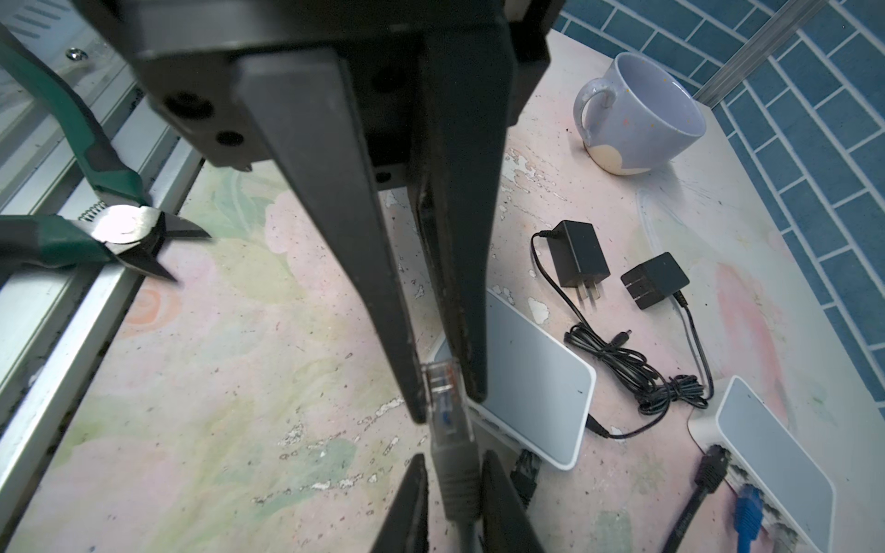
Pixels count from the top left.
Prompt: If a point cloud filter discards everything nearer than a cutoff distance, which of the plug or the black connector could survive while the other is cut?
Response: the black connector

Prompt: After applying np.flipud to the image, which would appear higher, the grey boot or the plug?
Response: the grey boot

Prompt: To bring the camera into contact with one of the grey boot or the black connector, which needs less travel?
Response: the grey boot

